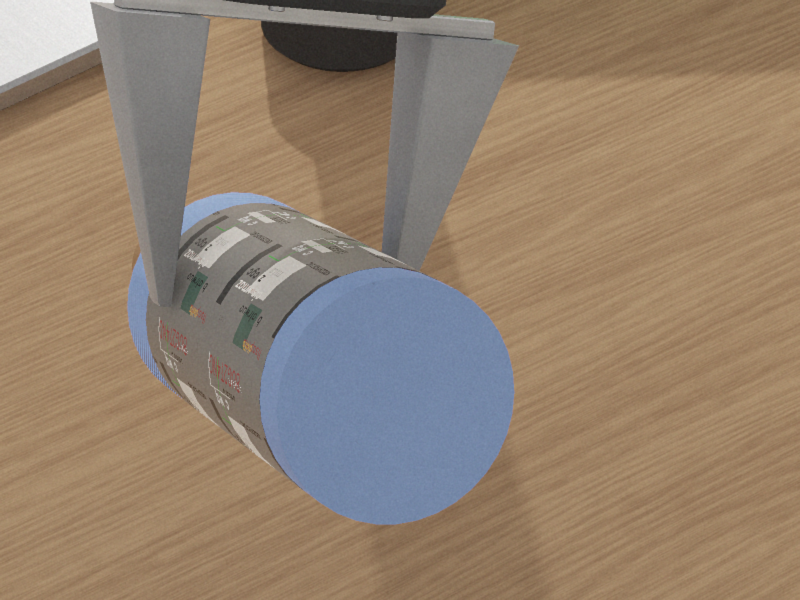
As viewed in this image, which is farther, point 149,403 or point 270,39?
point 270,39

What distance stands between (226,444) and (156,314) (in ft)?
0.538

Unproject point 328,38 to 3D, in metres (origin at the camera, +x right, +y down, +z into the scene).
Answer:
(-0.029, -0.106, 1.259)

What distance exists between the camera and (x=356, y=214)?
47.36 inches

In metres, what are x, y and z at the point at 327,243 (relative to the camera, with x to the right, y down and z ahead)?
(-0.021, -0.016, 0.893)

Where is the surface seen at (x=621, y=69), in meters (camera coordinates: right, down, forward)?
(0.092, -0.095, 1.278)

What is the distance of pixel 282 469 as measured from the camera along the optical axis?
2.816 feet

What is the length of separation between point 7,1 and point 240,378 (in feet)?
1.518

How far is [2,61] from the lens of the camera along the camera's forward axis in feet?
4.125

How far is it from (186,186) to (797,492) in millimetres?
281

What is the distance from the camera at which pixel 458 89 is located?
3.087 feet

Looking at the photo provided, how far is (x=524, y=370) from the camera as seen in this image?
1.134 metres

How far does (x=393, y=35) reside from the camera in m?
1.267

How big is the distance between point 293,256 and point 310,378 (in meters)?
0.058

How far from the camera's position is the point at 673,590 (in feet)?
3.442

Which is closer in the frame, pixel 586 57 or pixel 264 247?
pixel 264 247

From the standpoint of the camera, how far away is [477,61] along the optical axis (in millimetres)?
940

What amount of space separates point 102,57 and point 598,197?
0.334 m

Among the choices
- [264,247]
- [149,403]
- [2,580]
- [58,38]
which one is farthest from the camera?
[58,38]

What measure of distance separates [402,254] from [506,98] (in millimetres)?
320

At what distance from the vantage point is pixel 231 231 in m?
0.932

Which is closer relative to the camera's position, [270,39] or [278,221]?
[278,221]

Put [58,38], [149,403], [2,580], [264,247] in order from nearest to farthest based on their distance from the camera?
[264,247] < [2,580] < [149,403] < [58,38]
